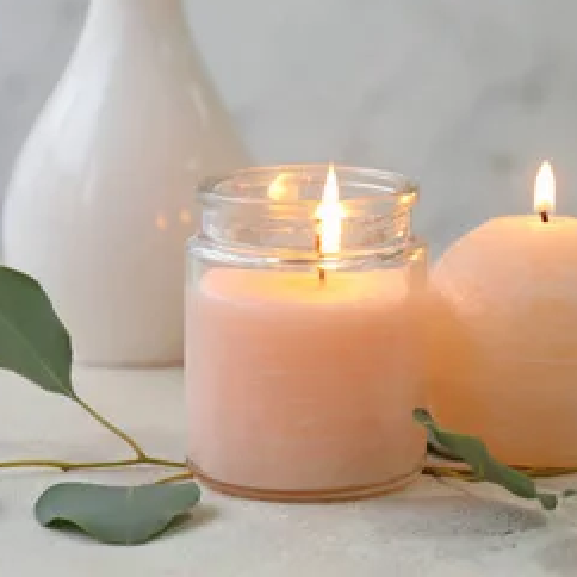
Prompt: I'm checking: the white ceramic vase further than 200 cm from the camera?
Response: No.

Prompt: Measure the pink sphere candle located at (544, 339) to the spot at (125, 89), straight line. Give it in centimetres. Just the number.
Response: 23.7

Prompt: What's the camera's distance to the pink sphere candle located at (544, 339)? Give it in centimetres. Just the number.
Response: 88.6

